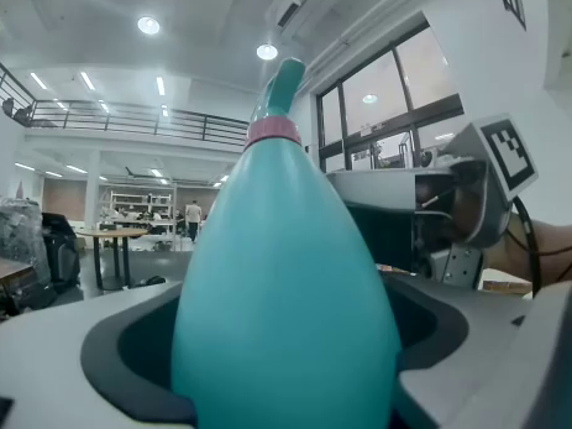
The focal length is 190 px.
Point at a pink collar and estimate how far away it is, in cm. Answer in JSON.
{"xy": [273, 130], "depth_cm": 9.6}
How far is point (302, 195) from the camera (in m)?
0.067
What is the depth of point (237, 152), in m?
4.515
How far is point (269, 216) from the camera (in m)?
0.060
